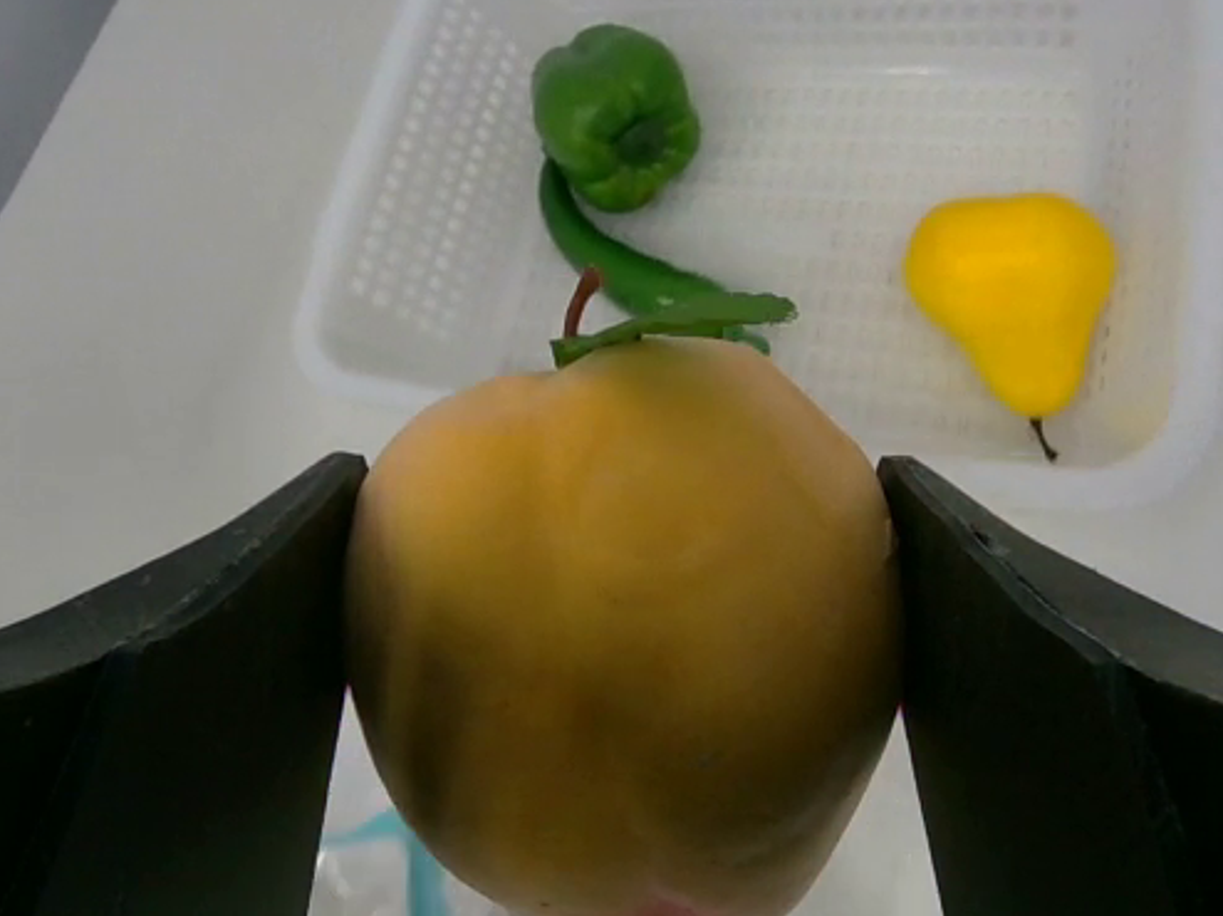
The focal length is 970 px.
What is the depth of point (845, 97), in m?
0.478
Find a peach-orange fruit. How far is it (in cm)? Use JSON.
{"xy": [625, 610], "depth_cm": 10.3}
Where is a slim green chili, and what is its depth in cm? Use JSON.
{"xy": [642, 268], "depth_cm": 44.9}
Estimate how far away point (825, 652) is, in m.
0.109
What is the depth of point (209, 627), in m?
0.086
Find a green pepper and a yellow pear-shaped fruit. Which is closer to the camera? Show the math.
Green pepper: at (617, 115), depth ≈ 44.0 cm
Yellow pear-shaped fruit: at (1013, 288), depth ≈ 35.3 cm
Comparison: 35.3 < 44.0
Closer to the camera: yellow pear-shaped fruit
